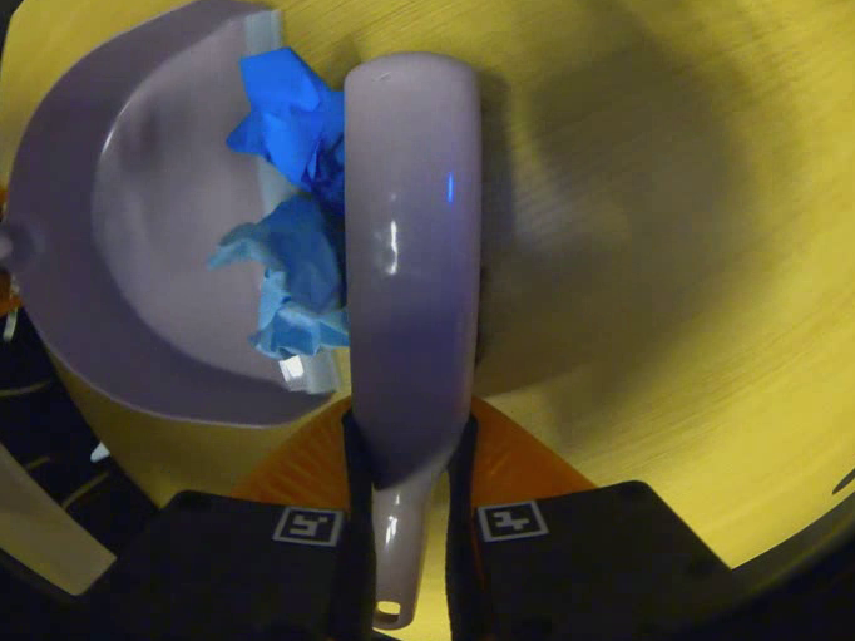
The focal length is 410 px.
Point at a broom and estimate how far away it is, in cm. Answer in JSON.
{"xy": [409, 247], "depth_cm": 9.8}
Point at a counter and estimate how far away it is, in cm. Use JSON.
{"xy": [716, 146], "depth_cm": 11.2}
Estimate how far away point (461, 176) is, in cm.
9.7
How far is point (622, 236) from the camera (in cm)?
13.0
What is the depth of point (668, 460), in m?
0.132
